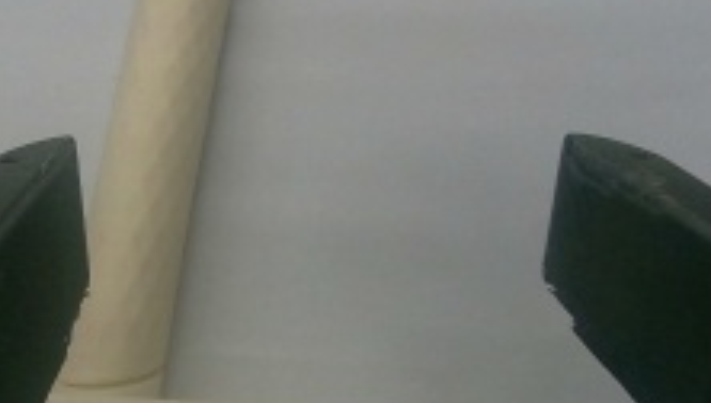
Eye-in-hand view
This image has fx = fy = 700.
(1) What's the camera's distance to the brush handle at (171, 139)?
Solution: ~0.153 m.
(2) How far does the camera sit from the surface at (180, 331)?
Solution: ~0.144 m.
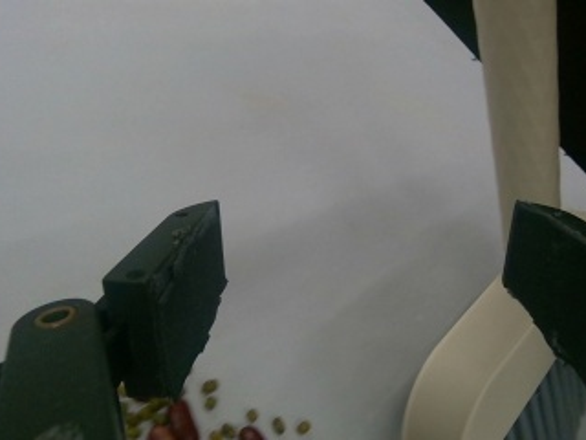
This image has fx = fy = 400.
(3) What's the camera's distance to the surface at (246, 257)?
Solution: ~0.185 m.
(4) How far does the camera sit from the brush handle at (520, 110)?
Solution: ~0.126 m.
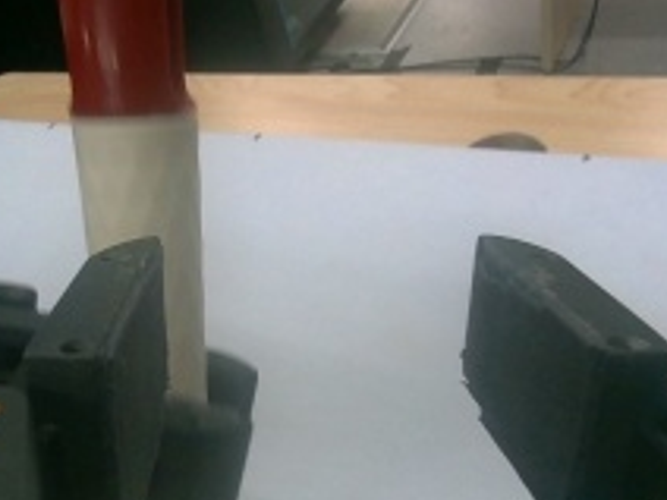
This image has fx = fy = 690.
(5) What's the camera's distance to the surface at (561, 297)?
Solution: ~0.086 m.
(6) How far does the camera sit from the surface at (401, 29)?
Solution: ~1.925 m.
